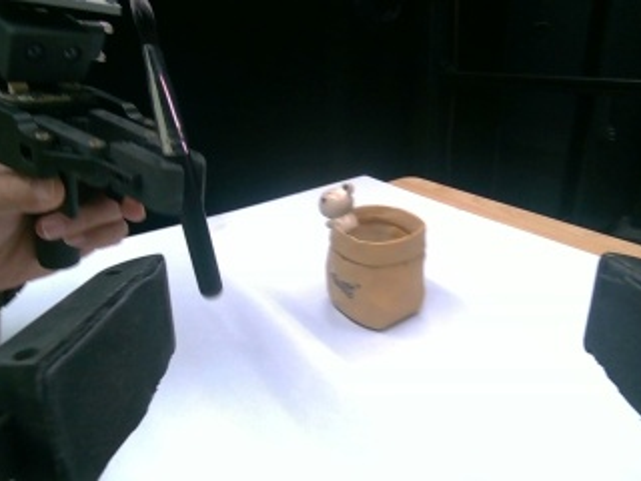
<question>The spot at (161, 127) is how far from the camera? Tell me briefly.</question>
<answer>Looks like 8.1 inches.</answer>
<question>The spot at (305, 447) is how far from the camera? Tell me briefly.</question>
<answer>Looks like 9.8 inches.</answer>
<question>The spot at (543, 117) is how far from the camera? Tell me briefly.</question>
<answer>Looks like 56.1 inches.</answer>
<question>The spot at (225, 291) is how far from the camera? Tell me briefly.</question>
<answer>Looks like 16.2 inches.</answer>
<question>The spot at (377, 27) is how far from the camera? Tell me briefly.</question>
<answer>Looks like 54.9 inches.</answer>
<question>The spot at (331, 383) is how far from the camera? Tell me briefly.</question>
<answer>Looks like 11.5 inches.</answer>
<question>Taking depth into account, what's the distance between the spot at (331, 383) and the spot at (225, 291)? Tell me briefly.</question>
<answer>6.3 inches or so.</answer>
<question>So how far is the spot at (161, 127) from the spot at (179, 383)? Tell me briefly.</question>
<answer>That's roughly 7.1 inches.</answer>
